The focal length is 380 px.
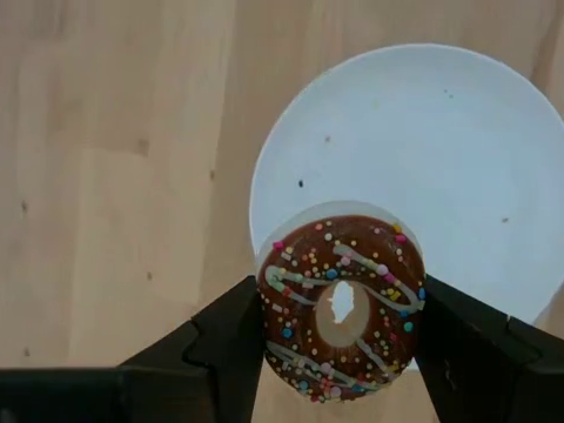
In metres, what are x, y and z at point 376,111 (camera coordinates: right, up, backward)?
(0.059, 0.062, -0.234)

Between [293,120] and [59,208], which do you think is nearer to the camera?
[293,120]

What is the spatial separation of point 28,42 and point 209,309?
0.265m

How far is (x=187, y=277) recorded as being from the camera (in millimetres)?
267

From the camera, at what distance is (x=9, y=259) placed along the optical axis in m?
0.278

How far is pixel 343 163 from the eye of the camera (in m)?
0.241

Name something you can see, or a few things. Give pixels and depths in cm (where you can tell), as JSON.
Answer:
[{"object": "white plate", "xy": [457, 165], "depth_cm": 23.4}, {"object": "small brown donut", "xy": [341, 308]}]

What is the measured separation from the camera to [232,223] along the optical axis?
0.258 m

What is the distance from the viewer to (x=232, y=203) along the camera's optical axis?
25.6cm

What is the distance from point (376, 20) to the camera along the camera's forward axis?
23.0cm

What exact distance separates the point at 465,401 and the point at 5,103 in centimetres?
31.3

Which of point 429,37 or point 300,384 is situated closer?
point 300,384

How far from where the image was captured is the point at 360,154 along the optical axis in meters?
0.239

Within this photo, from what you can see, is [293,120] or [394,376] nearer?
[394,376]

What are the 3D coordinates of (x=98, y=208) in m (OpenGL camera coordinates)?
(-0.127, 0.002, -0.267)

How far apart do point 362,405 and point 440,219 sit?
145 millimetres

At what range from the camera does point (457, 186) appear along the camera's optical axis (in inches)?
9.27

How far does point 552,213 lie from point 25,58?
35.1 cm
